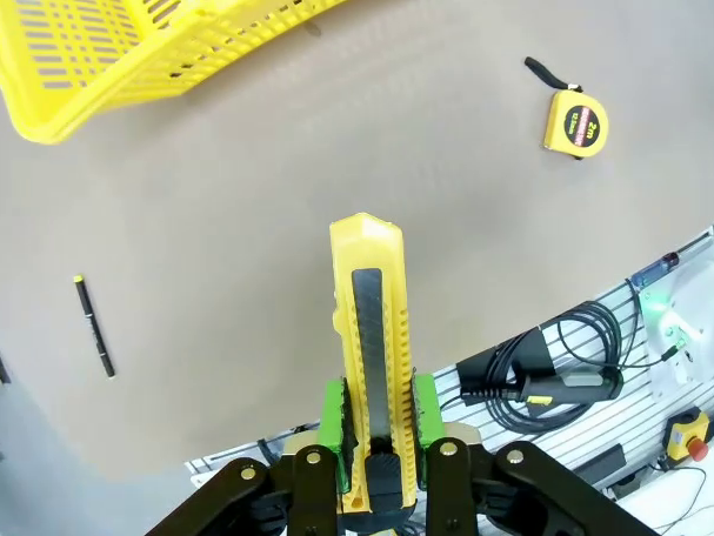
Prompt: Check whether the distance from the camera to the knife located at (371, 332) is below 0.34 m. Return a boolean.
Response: true

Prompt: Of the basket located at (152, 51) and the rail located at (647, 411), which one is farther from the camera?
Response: the rail

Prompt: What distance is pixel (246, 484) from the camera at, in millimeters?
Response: approx. 103 mm

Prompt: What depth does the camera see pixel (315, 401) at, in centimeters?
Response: approx. 45.2 cm

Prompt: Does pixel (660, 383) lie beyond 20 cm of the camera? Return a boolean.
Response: true

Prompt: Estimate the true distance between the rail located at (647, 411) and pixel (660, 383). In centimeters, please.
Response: approx. 7.0 cm

